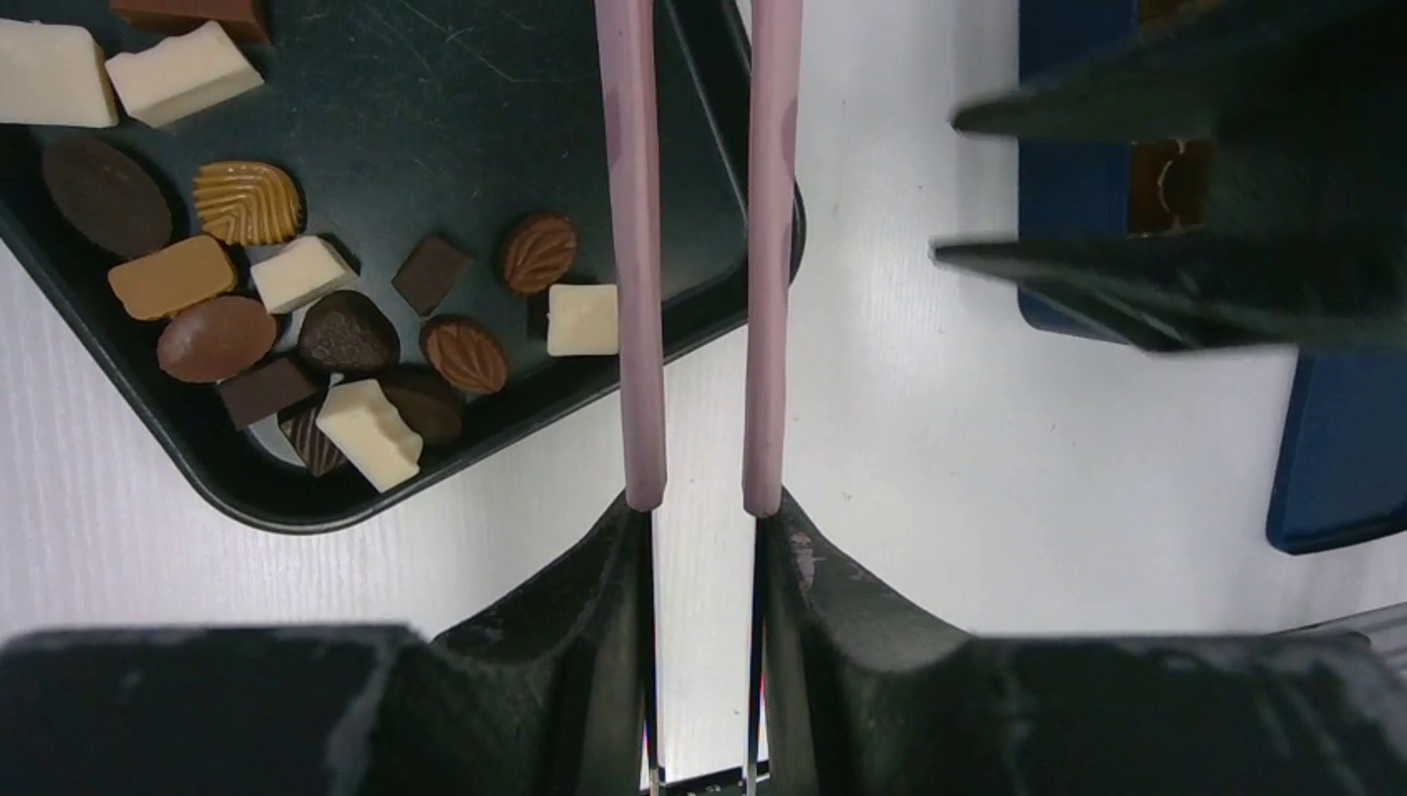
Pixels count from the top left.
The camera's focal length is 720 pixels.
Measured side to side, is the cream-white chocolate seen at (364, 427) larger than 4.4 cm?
No.
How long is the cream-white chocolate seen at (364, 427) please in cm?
4 cm.
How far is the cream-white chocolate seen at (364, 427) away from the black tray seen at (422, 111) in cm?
11 cm.
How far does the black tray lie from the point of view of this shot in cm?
25 cm.
